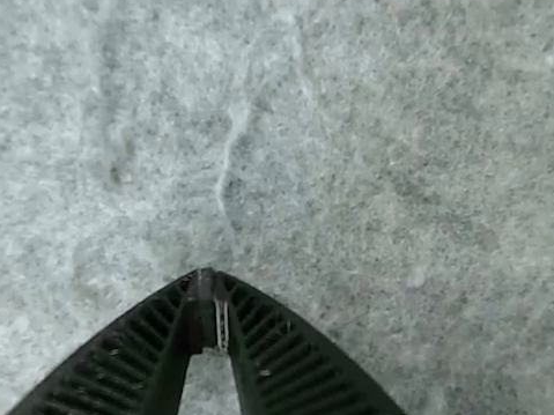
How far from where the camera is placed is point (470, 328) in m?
0.136

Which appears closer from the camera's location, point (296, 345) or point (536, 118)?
point (296, 345)

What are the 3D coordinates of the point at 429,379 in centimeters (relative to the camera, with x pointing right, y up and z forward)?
(3.8, -4.3, 13.7)

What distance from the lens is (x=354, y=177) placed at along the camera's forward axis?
0.130 meters

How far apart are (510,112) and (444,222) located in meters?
0.030

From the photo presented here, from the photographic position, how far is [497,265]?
0.135 metres

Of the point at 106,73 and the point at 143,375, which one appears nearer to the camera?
the point at 143,375

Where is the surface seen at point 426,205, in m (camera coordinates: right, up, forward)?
(0.036, 0.001, 0.132)

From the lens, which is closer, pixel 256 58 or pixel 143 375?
pixel 143 375

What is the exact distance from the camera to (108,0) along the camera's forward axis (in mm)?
121

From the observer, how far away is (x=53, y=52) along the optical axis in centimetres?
12.1

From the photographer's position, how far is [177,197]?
12.6cm

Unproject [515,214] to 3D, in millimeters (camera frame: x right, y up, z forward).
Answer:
(58, -2, 134)

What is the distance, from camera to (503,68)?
0.130 m

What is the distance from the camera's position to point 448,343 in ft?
0.447

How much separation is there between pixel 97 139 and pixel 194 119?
0.079 feet

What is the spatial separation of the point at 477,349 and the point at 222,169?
7.8cm

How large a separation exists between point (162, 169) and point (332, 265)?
4.8 cm

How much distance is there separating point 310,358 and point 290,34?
0.242 ft

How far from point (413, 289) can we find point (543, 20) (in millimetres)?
71

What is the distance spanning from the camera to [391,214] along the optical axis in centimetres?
13.2
